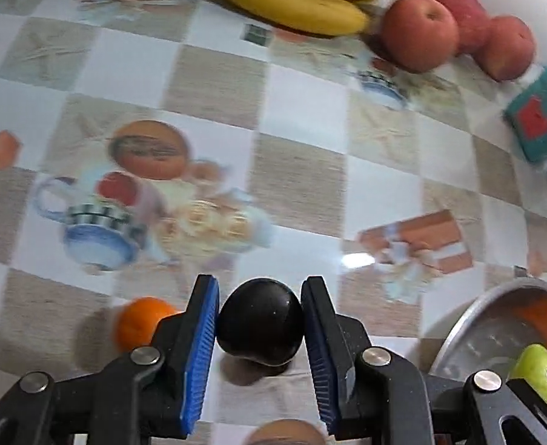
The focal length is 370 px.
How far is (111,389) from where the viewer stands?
64mm

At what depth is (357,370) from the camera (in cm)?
7.6

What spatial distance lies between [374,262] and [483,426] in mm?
193

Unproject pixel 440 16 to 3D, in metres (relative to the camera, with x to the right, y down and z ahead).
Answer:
(0.152, -0.179, 0.271)

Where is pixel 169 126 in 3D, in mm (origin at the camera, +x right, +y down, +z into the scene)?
(-68, -62, 231)

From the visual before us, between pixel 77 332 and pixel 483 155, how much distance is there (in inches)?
14.00

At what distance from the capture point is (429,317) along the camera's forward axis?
0.246 m

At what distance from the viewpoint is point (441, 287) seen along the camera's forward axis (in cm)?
25.5

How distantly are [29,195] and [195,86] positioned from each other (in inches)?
5.29

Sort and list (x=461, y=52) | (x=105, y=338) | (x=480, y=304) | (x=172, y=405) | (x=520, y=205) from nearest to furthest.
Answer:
1. (x=172, y=405)
2. (x=105, y=338)
3. (x=480, y=304)
4. (x=520, y=205)
5. (x=461, y=52)

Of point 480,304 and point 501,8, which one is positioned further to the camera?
point 501,8

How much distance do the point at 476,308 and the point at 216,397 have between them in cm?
17.5

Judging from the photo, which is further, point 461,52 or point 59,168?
point 461,52

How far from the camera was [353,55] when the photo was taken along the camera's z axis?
299mm

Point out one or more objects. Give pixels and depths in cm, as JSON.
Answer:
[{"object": "dark plum", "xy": [261, 329], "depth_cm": 11.1}]

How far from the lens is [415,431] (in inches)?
2.17

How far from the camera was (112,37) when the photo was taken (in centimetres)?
23.6

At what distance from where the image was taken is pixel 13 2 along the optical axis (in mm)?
219
